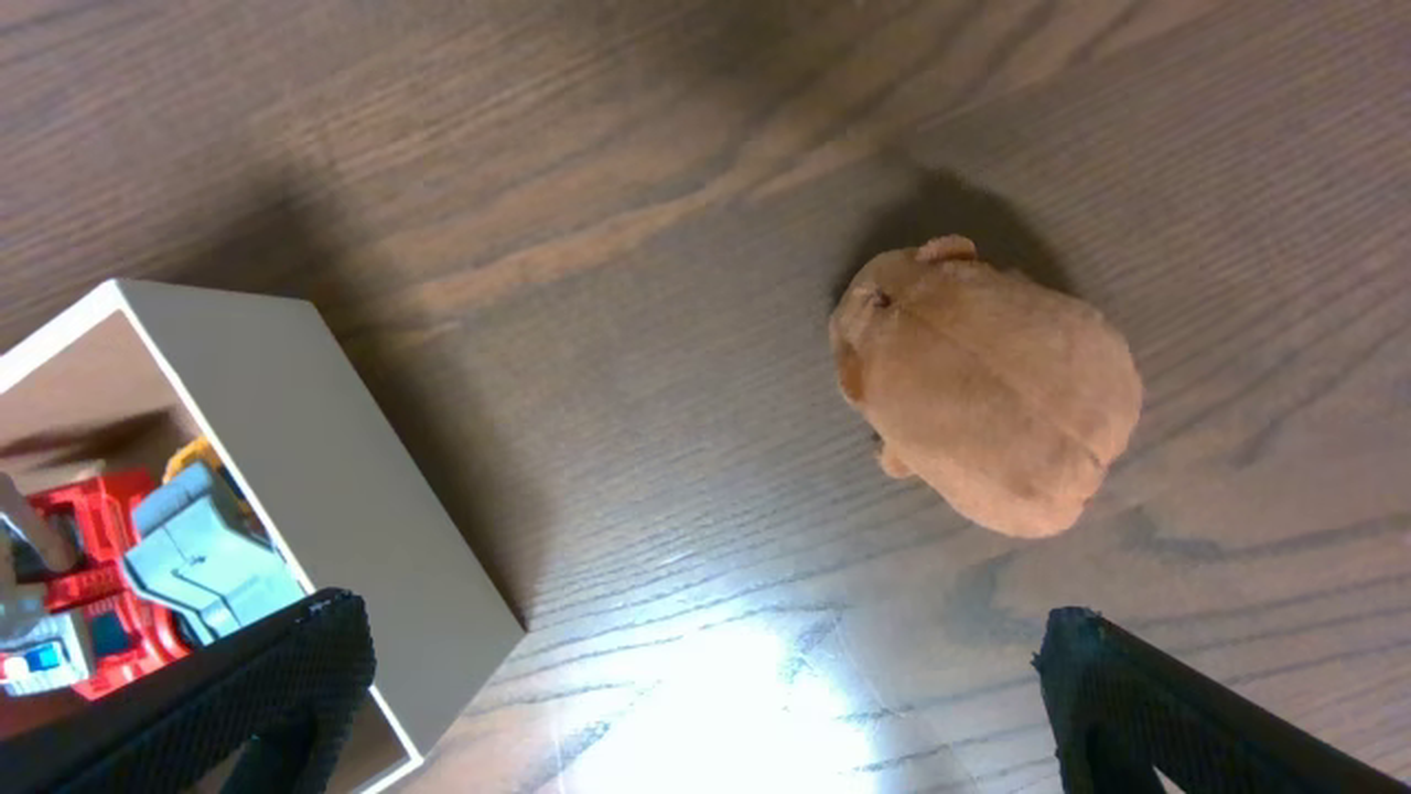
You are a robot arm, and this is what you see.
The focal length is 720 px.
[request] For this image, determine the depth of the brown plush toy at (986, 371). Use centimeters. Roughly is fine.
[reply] Roughly 23 centimeters.
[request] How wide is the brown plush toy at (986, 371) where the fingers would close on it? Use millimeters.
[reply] Roughly 105 millimeters.
